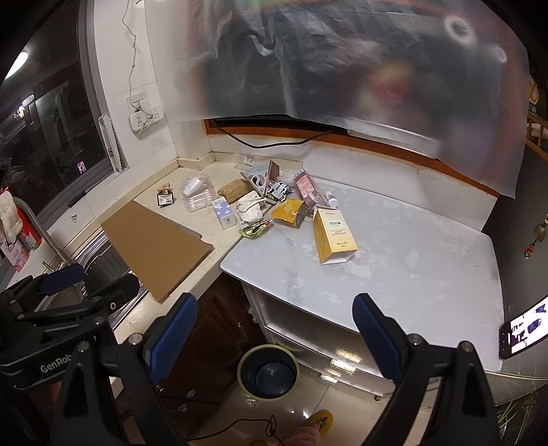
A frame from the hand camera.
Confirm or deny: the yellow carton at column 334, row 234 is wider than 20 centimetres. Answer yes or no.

no

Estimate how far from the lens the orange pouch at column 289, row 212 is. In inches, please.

roughly 17.8 inches

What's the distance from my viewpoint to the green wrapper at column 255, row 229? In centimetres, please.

roughly 44.9 centimetres

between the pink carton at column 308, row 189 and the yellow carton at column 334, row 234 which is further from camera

the pink carton

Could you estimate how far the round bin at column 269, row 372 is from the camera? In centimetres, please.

roughly 87.1 centimetres

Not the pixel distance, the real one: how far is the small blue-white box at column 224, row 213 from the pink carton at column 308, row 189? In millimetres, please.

roughly 203 millimetres

